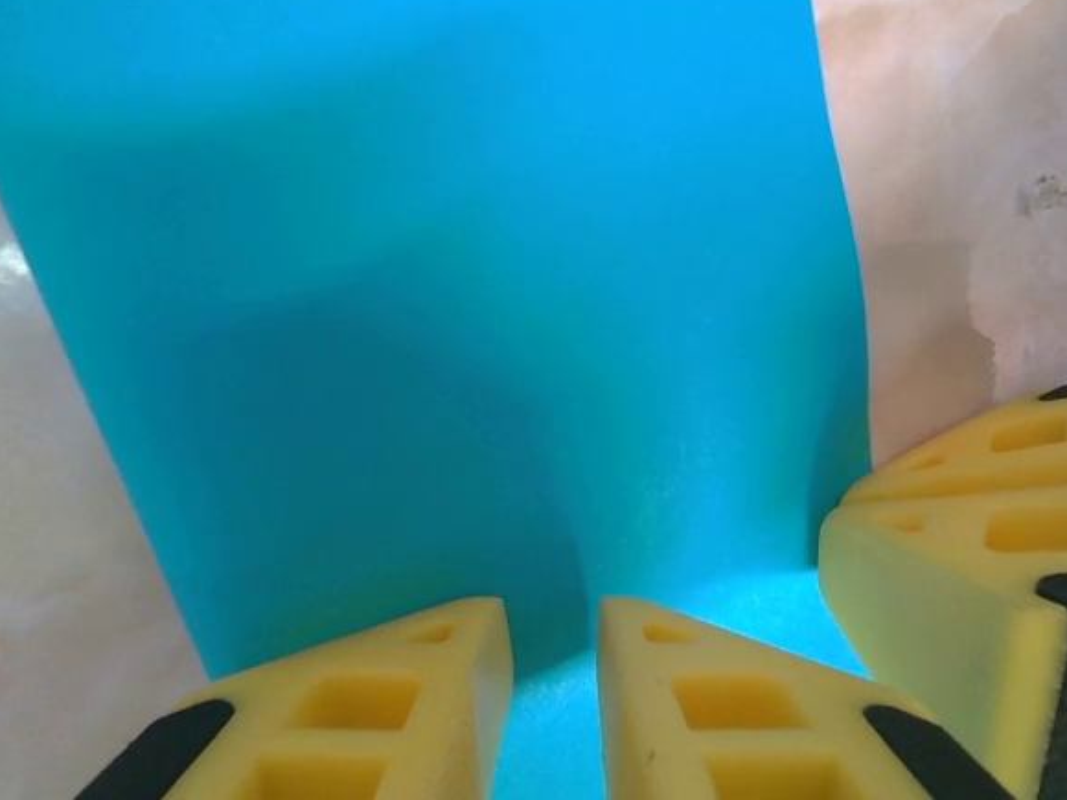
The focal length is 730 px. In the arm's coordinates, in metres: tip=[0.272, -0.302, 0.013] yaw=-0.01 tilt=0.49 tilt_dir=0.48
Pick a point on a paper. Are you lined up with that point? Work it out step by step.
Paper: pixel (446, 249)
Where the gripper would land: (544, 624)
Error right in the image ≈ -0.011 m
Error up in the image ≈ 0.049 m
Image right, in the arm's axes = (cos(yaw), sin(yaw)) = (cos(-0.01), sin(-0.01)) = (1.000, -0.010)
Image up, in the arm's axes = (-sin(yaw), cos(yaw)) = (0.010, 1.000)
Move = error right · image right + error up · image up = -0.011 · (1.000, -0.010) + 0.049 · (0.010, 1.000) = (-0.011, 0.049) m
Target = tip + move = (0.272, -0.302) + (-0.011, 0.049) = (0.261, -0.253) m
Distance to move = √((-0.011)² + 0.049²) = 0.050 m
Lined up (within 0.02 m)? 0.050 ≥ 0.02, so no
